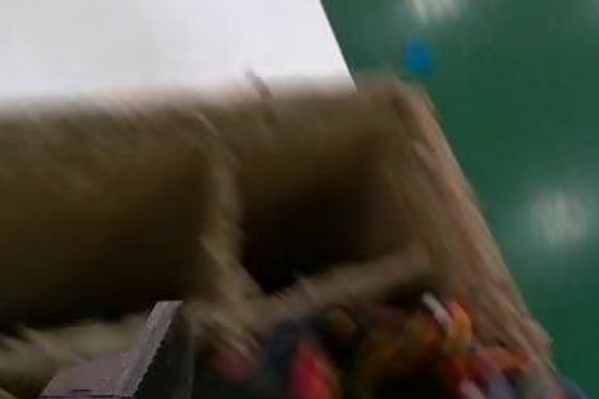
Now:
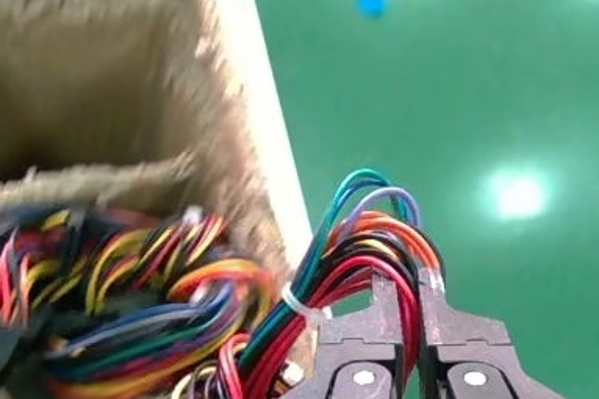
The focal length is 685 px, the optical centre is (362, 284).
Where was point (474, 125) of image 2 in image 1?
[527, 160]
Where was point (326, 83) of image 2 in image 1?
hidden
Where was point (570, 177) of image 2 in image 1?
out of view
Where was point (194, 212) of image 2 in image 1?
[427, 296]
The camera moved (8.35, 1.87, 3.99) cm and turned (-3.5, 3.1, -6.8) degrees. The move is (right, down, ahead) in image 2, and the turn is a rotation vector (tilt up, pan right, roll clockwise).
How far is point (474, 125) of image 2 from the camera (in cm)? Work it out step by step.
Same point in image 1: (527, 160)
Lens distortion: small
Without the rotation = (527, 160) rotated by (3.5, -3.1, 6.8) degrees = (506, 136)
Parallax in x = 506 - 474 = 32 px
Pixels from centre = 506 - 362 = 144 px
Depth = (focal length * move right - pixels from centre * move ahead) / parallax = (685 * 8.35 - 144 * 3.99) / 32 = (5719.75 - 574.56) / 32 = 5145.19 / 32 = 160.8 cm
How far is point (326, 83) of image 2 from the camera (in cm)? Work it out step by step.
Same point in image 1: hidden, so can't triangulate
Depth by eye ~ 148.6 cm
